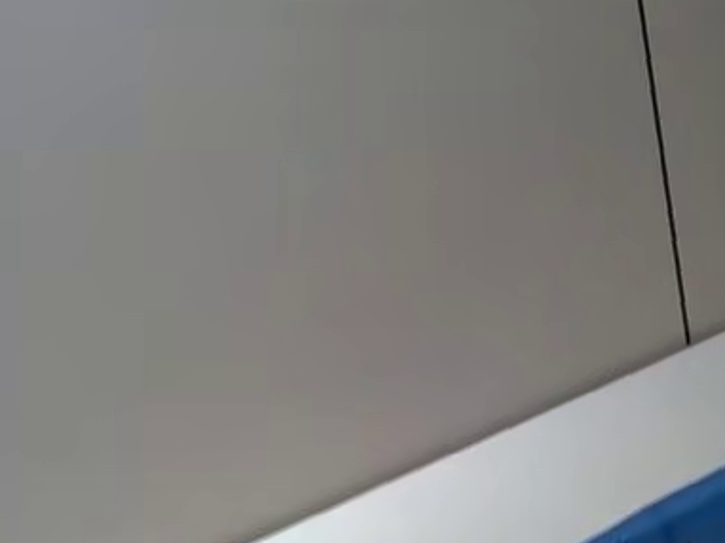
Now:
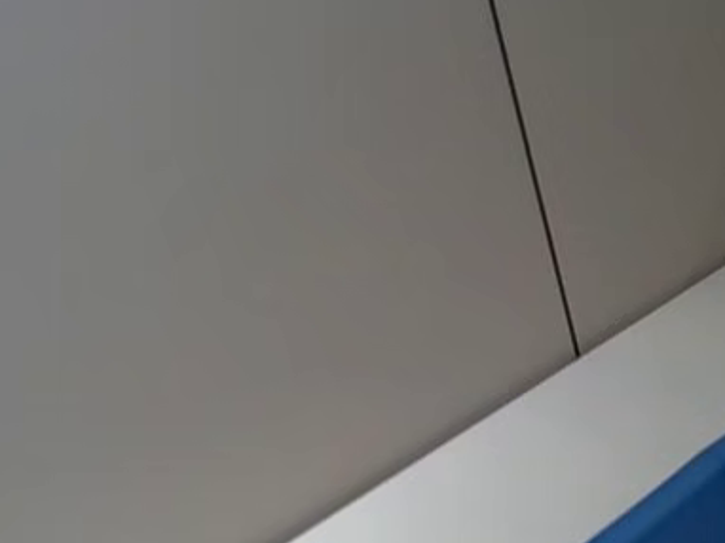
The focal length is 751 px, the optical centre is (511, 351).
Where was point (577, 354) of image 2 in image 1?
[688, 342]
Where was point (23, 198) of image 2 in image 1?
[228, 163]
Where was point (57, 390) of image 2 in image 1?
[238, 320]
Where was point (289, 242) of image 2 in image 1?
[434, 215]
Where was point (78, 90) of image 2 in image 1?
[278, 77]
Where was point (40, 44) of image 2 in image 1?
[254, 39]
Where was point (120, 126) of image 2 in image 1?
[307, 108]
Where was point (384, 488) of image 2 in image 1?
[492, 440]
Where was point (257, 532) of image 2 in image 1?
[380, 461]
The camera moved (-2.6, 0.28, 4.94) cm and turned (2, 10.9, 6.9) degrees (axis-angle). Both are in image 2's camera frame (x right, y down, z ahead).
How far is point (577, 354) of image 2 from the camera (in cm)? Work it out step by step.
In image 1: (688, 342)
Lens distortion: small
Without the rotation = (688, 342) rotated by (-2, -10.9, -6.9) degrees = (542, 356)
Shift in x = 542 − 577 = -35 px
Pixels from centre = 542 − 511 = 31 px
Depth = (focal length × move right − pixels from centre × move ahead) ÷ shift = (751 × (-2.6) − 31 × 4.94) ÷ (-35) = (-1952.6 − 153.14) ÷ (-35) = -2105.74 ÷ (-35) = 60.2 cm
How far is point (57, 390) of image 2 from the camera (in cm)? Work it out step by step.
In image 1: (238, 320)
Lens distortion: small
Without the rotation = (238, 320) rotated by (-2, -10.9, -6.9) degrees = (62, 390)
Shift in x = 62 − 57 = 5 px, too small to triangulate
Depth ≈ 38.3 cm
